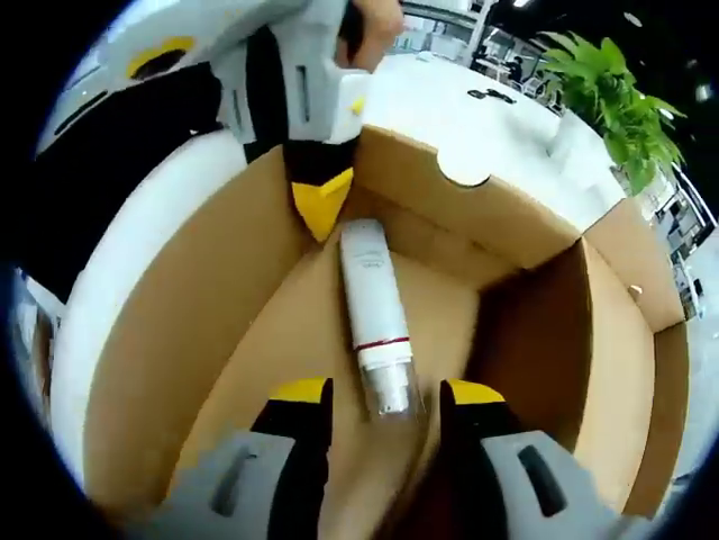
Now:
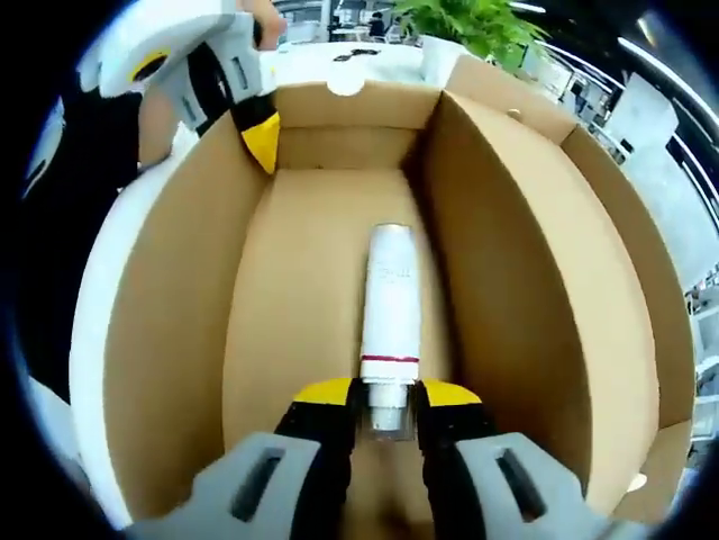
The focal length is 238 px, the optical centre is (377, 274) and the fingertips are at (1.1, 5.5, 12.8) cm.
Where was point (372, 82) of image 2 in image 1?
[497, 184]
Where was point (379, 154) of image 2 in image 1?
[464, 269]
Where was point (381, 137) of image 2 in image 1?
[476, 255]
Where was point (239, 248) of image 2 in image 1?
[259, 307]
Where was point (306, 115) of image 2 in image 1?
[395, 183]
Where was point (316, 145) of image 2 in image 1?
[396, 222]
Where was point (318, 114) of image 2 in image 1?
[413, 189]
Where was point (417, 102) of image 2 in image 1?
[542, 239]
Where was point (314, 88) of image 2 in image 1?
[419, 152]
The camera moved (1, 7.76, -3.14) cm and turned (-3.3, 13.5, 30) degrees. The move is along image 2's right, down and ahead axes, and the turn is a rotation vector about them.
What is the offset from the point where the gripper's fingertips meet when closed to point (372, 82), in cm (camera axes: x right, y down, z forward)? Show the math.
In image 1: (497, 184)
Lens distortion: too large to triangulate
Depth: about 13.9 cm
Right of the camera: about -0.4 cm
Down from the camera: about -14.8 cm
From the fingertips = (right, down, depth) - fingertips = (-0.4, -14.8, 13.9) - (1.1, 5.5, 12.8) = (-1.5, -20.3, 1.1) cm
Between the fingers? no
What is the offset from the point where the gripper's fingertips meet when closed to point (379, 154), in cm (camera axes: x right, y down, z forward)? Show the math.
In image 1: (464, 269)
Lens distortion: too large to triangulate
Depth: about 20.1 cm
Right of the camera: about 0.2 cm
Down from the camera: about -11.1 cm
From the fingertips = (right, down, depth) - fingertips = (0.2, -11.1, 20.1) - (1.1, 5.5, 12.8) = (-0.9, -16.6, 7.3) cm
Between the fingers? no
